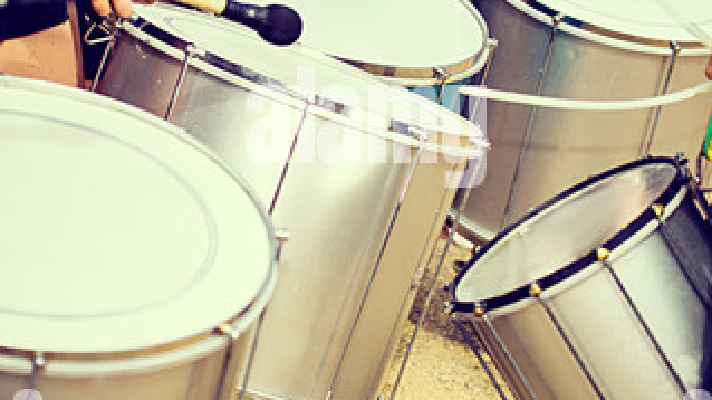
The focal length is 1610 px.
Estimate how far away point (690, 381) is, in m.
1.857
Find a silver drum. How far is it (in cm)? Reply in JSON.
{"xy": [311, 188], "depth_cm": 192.5}
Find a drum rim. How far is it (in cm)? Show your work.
Position in the image: (315, 101)
Opposite edges: (123, 25), (485, 146)
Size in the image = √((485 - 123)² + (146 - 25)²) = 382 px
True size ≈ 45.1 cm
Distance = focal length × true size / size in the image = 1610 × 45.1 / 382 = 190.1 cm
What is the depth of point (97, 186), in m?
1.630
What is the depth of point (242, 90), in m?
1.892
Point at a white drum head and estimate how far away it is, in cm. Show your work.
Position in the image: (306, 77)
Opposite edges: (137, 10), (476, 139)
Size in the image = √((476 - 137)² + (139 - 10)²) = 363 px
True size ≈ 45.3 cm
Distance = focal length × true size / size in the image = 1610 × 45.3 / 363 = 200.9 cm
